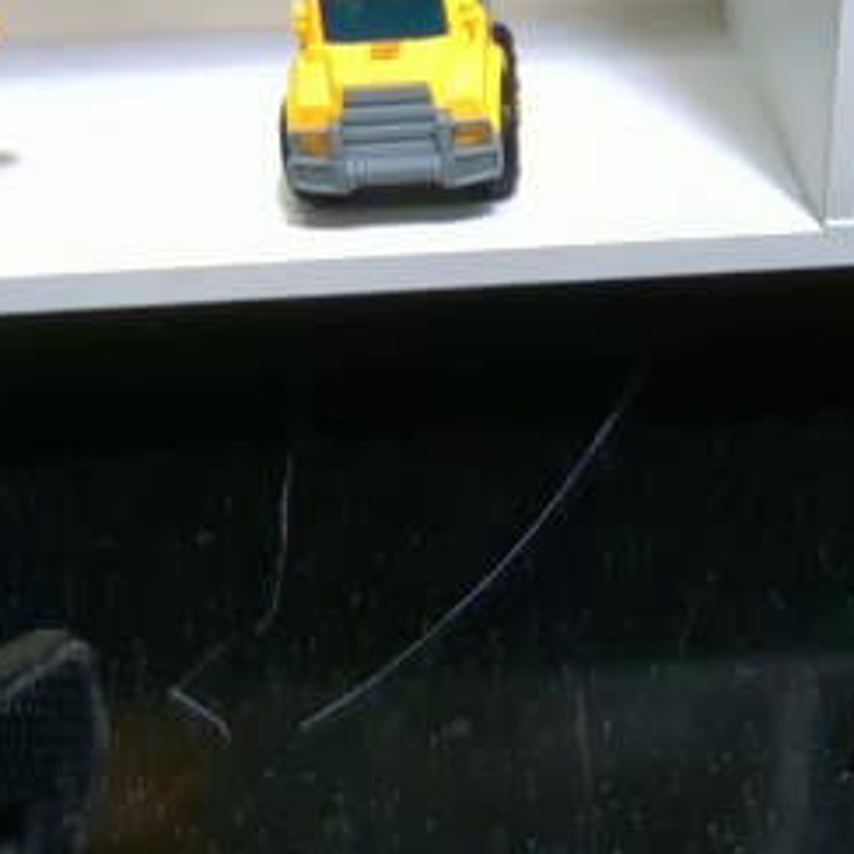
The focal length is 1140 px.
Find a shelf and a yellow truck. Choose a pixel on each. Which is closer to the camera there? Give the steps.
Shelf: pixel (523, 197), depth ≈ 32.1 cm
Yellow truck: pixel (407, 54), depth ≈ 28.8 cm
Depths: 28.8 < 32.1
Closer to the camera: yellow truck
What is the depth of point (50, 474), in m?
0.378
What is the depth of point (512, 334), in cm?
43.9
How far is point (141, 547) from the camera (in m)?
0.346
